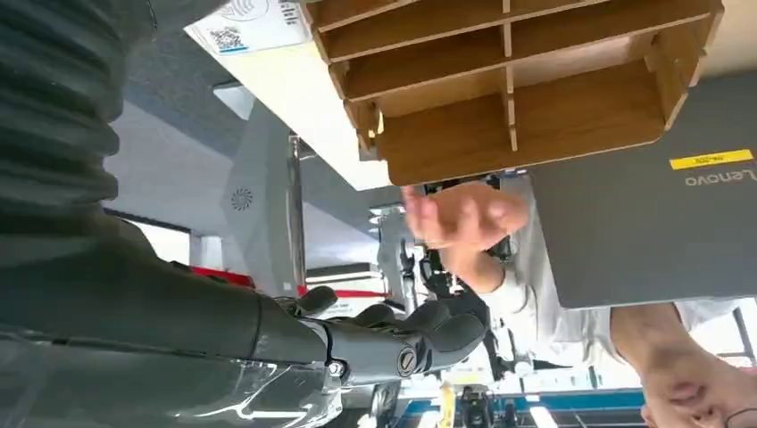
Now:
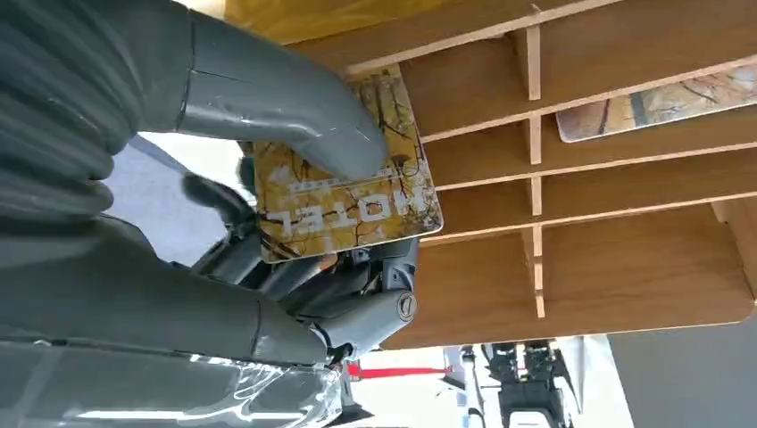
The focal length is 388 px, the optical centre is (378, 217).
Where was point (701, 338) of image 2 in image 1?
[605, 196]
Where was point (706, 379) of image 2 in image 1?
[605, 225]
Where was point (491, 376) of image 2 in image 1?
[428, 292]
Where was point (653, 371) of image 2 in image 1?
[568, 223]
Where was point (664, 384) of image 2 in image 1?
[575, 232]
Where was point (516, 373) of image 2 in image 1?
[451, 288]
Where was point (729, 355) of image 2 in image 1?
[623, 207]
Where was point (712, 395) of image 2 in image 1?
[608, 236]
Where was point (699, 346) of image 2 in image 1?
[603, 202]
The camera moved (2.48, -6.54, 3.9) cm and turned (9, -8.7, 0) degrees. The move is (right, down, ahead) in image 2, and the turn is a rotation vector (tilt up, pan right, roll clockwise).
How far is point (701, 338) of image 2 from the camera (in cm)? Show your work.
Match in image 1: (605, 196)
Lens distortion: small
Corrected for the turn = (605, 196) rotated by (-9, 8.7, 0) degrees = (694, 258)
Disparity in y = 258 - 338 = -80 px
Pixels from centre = 258 - 217 = 41 px
Depth = (focal length * move down - pixels from centre * move ahead) / disparity = (388 * (-6.54) - 41 * 3.9) / (-80) = (-2537.52 - 159.9) / (-80) = -2697.42 / (-80) = 33.7 cm
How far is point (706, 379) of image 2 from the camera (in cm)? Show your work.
Match in image 1: (605, 225)
Lens distortion: small
Corrected for the turn = (605, 225) rotated by (-9, 8.7, 0) degrees = (698, 291)
Disparity in y = 291 - 379 = -88 px
Pixels from centre = 291 - 217 = 74 px
Depth = (focal length * move down - pixels from centre * move ahead) / disparity = (388 * (-6.54) - 74 * 3.9) / (-88) = (-2537.52 - 288.6) / (-88) = -2826.12 / (-88) = 32.1 cm
